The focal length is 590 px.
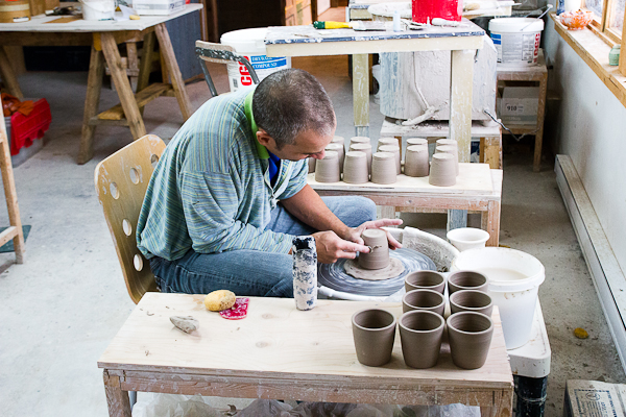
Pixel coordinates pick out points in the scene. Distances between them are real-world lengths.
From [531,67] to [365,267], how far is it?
2.71m

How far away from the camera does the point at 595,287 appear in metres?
2.57

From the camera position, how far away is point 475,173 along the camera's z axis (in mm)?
2389

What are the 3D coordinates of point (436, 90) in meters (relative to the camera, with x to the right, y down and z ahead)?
(0.65, -0.63, 3.13)

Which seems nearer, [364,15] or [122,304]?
[122,304]

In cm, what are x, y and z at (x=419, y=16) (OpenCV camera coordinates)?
(45, -81, 248)

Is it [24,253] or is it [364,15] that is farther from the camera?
[364,15]

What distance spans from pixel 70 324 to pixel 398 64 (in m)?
2.03

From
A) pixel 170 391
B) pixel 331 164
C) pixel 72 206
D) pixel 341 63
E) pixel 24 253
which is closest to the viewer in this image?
pixel 170 391

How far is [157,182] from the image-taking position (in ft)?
5.65

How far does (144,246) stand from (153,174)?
0.22 meters

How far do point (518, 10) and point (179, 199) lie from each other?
3942 mm

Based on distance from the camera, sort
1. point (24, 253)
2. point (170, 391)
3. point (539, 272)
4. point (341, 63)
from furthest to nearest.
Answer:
point (341, 63) > point (24, 253) > point (539, 272) > point (170, 391)

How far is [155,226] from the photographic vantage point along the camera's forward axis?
5.62 feet

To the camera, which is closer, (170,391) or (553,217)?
(170,391)

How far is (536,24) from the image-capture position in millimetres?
3855

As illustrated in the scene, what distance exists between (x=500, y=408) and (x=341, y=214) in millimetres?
1030

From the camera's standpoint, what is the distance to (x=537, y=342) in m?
1.67

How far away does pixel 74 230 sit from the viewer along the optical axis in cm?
330

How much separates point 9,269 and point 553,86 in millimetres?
3824

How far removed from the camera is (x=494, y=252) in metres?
1.78

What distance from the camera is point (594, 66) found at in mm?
2869

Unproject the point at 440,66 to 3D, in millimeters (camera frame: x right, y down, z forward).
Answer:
(666, -743, 3080)
